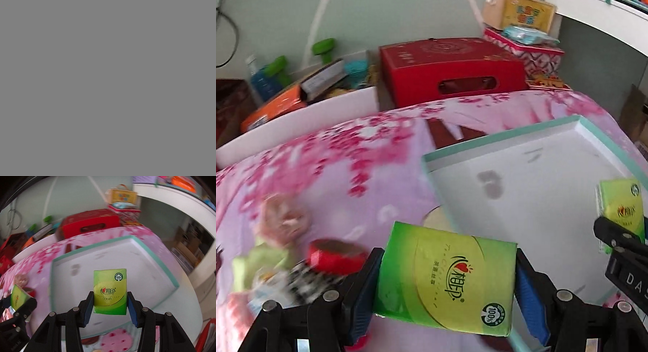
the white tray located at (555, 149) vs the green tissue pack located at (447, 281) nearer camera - The green tissue pack
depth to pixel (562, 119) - 31.3 cm
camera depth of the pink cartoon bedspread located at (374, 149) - 31.3 cm
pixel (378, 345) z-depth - 14.7 cm
